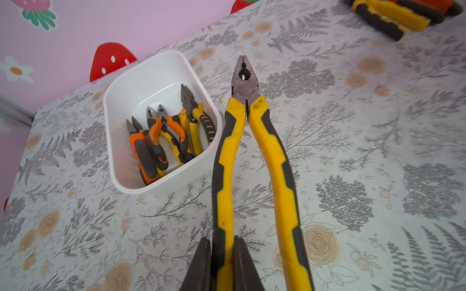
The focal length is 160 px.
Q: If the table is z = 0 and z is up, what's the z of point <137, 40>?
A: 1.4 in.
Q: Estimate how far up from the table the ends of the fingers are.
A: 4.8 in.
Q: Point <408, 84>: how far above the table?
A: 0.0 in.
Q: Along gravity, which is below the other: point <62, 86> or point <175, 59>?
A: Point <62, 86>.
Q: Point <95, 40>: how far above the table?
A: 2.8 in.
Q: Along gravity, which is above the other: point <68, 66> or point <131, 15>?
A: Point <131, 15>.
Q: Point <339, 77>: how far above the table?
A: 0.0 in.
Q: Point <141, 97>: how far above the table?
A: 1.1 in.
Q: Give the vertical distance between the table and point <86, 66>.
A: 1.5 in.
